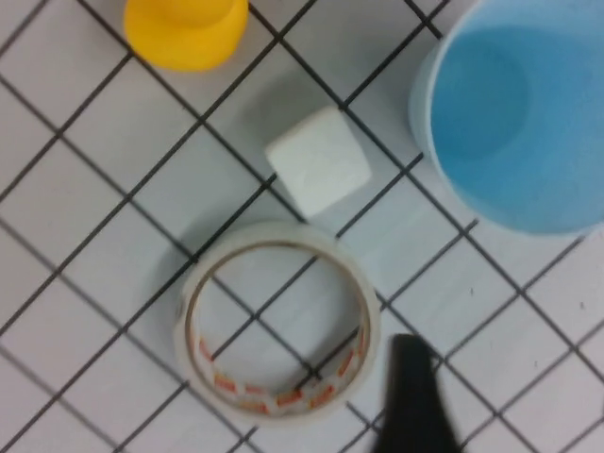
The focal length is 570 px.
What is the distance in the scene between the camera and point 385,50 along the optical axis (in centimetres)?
25.1

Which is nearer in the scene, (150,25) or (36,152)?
(150,25)

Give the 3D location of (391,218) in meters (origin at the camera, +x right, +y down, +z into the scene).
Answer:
(0.040, -0.006, 0.264)

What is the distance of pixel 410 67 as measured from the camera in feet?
0.83

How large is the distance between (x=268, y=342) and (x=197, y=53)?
0.13 meters

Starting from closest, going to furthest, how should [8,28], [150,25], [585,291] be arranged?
[150,25] → [8,28] → [585,291]

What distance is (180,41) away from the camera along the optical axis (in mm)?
228

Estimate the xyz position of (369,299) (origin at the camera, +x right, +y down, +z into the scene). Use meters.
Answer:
(0.029, 0.030, 0.253)

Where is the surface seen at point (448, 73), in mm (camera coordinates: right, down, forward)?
(63, -70, 253)

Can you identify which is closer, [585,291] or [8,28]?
[8,28]

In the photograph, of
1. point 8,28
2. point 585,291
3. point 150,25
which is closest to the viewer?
point 150,25

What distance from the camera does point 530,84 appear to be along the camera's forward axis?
9.80 inches

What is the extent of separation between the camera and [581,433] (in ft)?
0.94

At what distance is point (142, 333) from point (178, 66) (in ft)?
0.41

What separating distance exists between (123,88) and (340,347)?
0.15 m

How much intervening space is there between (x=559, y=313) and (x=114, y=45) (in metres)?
0.24

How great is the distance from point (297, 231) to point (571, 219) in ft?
0.35

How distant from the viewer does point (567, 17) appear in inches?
8.22

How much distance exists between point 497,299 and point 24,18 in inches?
9.68

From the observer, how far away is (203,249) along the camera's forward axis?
0.26 m

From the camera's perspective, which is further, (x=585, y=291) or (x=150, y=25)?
(x=585, y=291)

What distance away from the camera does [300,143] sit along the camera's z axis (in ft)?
0.75

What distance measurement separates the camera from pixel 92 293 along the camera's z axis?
0.27 meters
